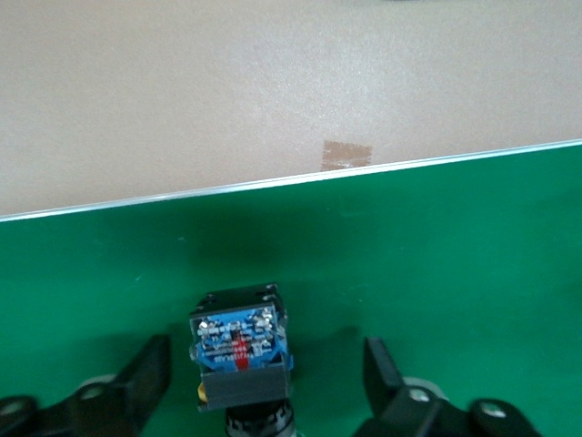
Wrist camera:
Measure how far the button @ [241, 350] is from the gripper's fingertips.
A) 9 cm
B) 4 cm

B

